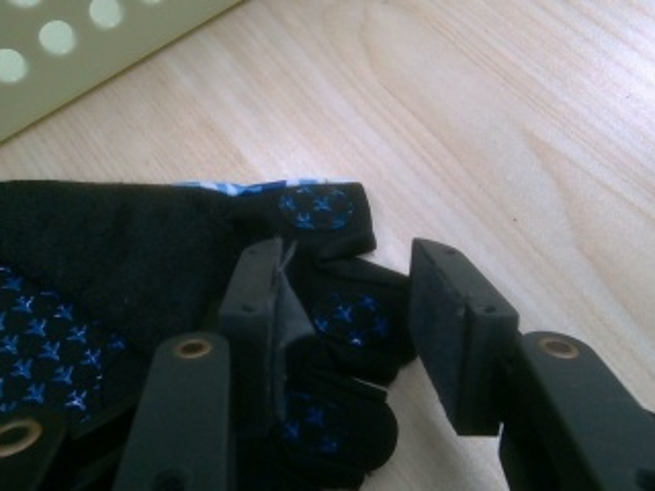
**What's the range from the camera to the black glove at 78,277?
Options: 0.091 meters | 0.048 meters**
0.091 meters

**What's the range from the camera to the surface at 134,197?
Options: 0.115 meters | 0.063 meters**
0.115 meters

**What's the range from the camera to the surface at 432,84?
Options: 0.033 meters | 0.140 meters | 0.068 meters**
0.140 meters

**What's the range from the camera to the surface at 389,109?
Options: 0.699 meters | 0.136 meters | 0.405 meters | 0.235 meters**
0.136 meters

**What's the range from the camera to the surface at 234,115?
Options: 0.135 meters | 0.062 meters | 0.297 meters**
0.135 meters

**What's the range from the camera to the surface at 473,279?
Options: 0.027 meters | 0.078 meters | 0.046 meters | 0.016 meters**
0.078 meters

